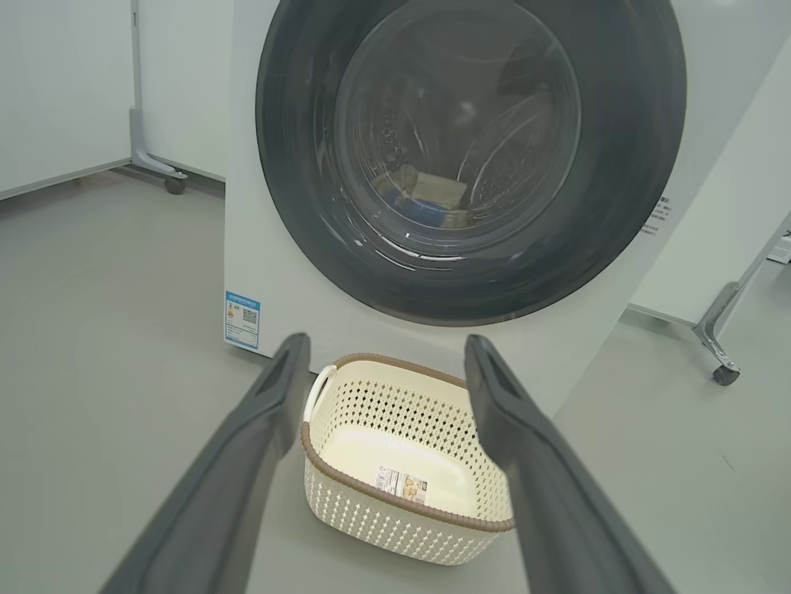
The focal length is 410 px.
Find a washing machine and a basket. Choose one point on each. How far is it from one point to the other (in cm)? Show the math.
Washing machine: at (479, 139), depth ≈ 51.8 cm
Basket: at (405, 483), depth ≈ 58.8 cm
Gap in the image plane ≈ 48.5 cm
Depth gap = 58.8 − 51.8 = 7.0 cm
Total distance = √(gap in the image plane² + depth gap²) = √(48.5² + 7.0²) = 49.0 cm
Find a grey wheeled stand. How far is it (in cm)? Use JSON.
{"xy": [724, 376], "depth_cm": 105.5}
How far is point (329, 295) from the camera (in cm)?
62.5
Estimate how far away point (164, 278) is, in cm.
90.5
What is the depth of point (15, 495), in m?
0.47
